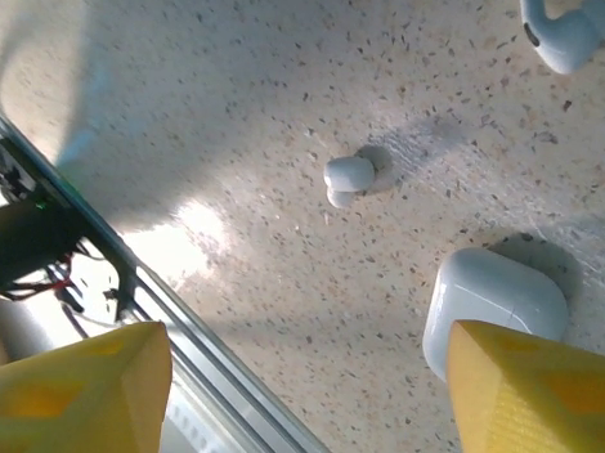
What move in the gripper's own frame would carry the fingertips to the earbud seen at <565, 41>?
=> Right: 2.8 in / up: 1.6 in / forward: 2.7 in
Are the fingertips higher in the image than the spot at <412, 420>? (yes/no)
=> Yes
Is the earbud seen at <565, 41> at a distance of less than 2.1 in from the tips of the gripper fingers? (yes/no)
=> No
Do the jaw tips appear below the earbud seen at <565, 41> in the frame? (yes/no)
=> Yes
